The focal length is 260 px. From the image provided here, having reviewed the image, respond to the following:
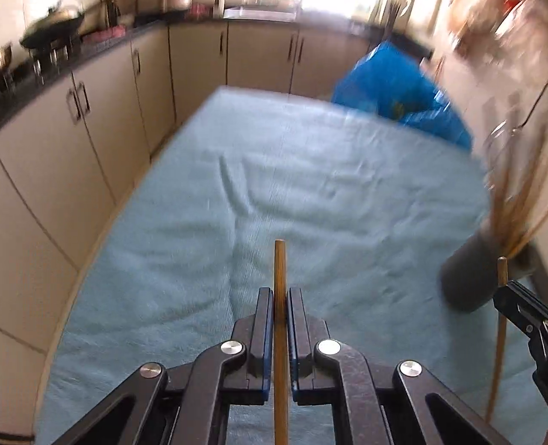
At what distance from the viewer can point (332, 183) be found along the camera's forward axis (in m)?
0.34

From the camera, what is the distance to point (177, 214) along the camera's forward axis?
11.01 inches

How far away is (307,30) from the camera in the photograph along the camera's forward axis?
1.06 m

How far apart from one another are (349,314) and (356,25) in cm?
171.4

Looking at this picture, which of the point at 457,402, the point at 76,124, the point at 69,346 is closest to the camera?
the point at 457,402

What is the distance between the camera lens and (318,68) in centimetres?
121.0

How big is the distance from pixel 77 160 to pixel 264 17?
44.05 inches

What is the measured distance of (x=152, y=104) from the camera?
123.8 centimetres

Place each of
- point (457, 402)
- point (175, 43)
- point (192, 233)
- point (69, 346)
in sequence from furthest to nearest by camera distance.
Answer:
point (175, 43) > point (192, 233) > point (69, 346) > point (457, 402)

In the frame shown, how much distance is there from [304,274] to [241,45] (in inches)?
53.72

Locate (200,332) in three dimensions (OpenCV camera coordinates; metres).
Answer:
(-0.063, 0.093, 0.203)

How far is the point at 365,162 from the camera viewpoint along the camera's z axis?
38.5 cm

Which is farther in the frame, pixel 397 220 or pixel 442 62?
pixel 442 62

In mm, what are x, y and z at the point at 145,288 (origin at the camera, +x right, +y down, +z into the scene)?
(-120, 61, 220)

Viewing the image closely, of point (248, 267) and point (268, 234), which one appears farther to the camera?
point (268, 234)

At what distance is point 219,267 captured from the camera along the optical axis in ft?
0.81

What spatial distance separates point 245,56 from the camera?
1209 millimetres

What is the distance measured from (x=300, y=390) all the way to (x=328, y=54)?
1445mm

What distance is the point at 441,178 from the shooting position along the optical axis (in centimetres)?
39.3

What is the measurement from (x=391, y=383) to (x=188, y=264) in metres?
0.22

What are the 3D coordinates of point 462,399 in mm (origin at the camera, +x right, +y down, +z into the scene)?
(192, 180, 169)

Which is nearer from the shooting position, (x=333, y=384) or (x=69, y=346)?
(x=333, y=384)

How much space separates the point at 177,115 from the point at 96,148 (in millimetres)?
793
